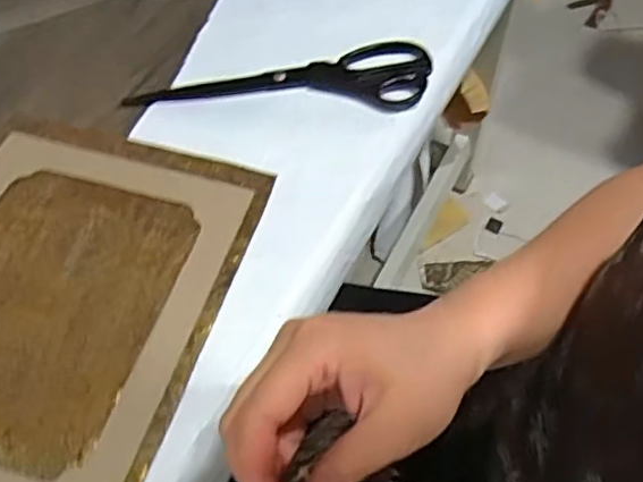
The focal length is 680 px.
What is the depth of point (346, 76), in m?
0.548
